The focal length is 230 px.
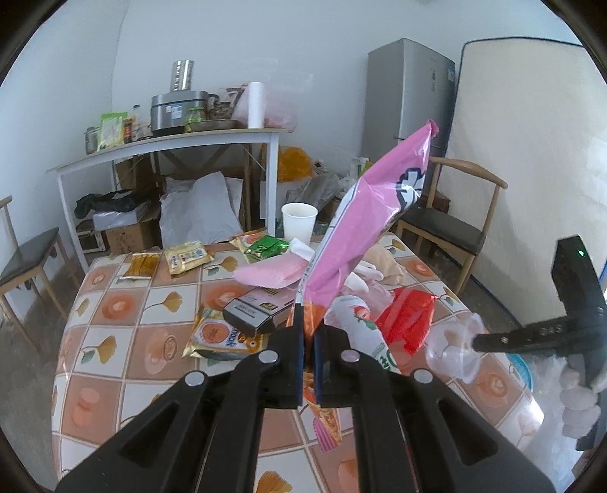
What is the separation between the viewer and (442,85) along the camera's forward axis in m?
1.232

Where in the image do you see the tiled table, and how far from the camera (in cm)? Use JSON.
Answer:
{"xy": [114, 341], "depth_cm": 22.8}

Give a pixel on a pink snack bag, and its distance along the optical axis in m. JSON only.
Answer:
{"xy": [364, 231], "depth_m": 0.092}

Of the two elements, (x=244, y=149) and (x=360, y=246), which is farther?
(x=244, y=149)

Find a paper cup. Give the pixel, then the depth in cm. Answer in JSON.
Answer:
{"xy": [299, 224], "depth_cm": 44.9}

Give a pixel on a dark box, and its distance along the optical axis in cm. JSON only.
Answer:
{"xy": [254, 311], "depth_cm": 27.6}

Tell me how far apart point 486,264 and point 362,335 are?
1407mm

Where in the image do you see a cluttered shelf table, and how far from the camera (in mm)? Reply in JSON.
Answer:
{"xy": [171, 140], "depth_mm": 672}

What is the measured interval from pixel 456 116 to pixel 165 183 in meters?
2.102

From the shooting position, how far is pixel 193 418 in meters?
0.047

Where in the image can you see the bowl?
(453,353)

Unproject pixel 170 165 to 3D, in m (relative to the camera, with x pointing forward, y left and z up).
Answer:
(1.562, 1.069, 0.720)

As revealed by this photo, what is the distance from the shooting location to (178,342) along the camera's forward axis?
0.257 m

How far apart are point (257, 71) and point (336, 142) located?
3.183 ft

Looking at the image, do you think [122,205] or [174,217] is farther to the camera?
[174,217]

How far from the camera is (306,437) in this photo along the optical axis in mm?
170

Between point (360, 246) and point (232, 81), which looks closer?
point (360, 246)

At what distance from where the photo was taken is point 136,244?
1000 millimetres

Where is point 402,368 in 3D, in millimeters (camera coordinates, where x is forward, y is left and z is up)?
(242, -121, -138)

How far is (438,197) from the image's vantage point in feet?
3.964

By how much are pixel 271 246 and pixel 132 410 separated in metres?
0.350

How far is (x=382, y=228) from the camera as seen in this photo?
90 millimetres

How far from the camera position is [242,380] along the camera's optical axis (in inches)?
2.46
